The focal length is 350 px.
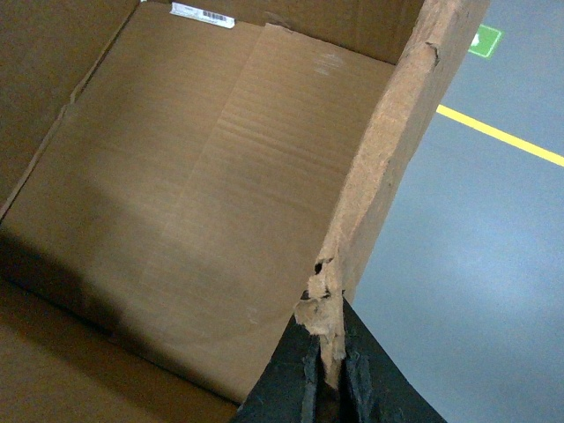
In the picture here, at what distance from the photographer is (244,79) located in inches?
12.20

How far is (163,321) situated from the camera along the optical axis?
260 mm

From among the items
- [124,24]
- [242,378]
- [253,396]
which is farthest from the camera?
[124,24]

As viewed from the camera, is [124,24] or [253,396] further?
[124,24]

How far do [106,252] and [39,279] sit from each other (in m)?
0.057

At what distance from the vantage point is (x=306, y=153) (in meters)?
0.286

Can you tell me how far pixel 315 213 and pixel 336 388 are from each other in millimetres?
203

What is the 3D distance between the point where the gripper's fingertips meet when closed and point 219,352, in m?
0.176

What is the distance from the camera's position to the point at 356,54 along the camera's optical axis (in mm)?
303

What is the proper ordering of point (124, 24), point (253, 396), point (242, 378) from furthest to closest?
1. point (124, 24)
2. point (242, 378)
3. point (253, 396)

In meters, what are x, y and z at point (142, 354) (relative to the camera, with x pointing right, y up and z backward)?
(-0.105, -0.097, -0.255)

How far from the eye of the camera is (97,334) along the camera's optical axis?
0.852 feet

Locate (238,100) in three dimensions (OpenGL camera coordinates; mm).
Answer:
(-43, 103, -305)

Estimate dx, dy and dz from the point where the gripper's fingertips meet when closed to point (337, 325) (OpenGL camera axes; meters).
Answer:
(0.002, 0.000, 0.025)

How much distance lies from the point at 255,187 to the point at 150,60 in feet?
0.546

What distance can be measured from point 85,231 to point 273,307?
165 millimetres

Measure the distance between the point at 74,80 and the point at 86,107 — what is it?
25mm

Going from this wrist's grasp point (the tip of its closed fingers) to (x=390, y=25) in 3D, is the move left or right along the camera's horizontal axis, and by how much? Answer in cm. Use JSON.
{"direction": "right", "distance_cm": 6.8}

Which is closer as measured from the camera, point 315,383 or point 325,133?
point 315,383

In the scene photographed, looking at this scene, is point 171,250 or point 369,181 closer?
point 369,181

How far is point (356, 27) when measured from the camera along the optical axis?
281 mm

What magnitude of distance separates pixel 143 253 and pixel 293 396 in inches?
9.49

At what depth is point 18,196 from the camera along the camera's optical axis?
29.9 centimetres

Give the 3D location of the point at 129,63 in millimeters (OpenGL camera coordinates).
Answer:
(-148, 147, -329)

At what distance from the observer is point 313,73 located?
11.94 inches

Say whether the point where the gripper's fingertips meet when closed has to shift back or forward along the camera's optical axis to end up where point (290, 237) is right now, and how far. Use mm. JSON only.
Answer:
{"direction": "forward", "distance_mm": 168}

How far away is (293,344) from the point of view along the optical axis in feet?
0.238
